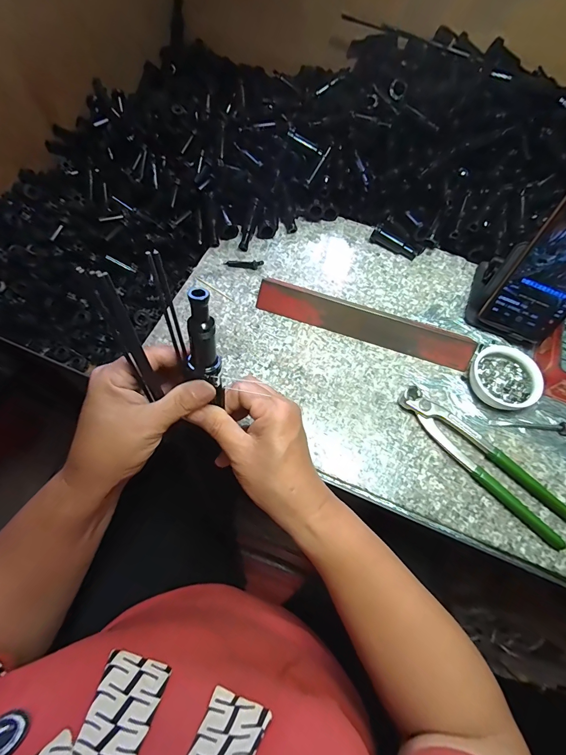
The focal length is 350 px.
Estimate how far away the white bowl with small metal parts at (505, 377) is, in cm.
39.2
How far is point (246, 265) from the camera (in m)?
0.46
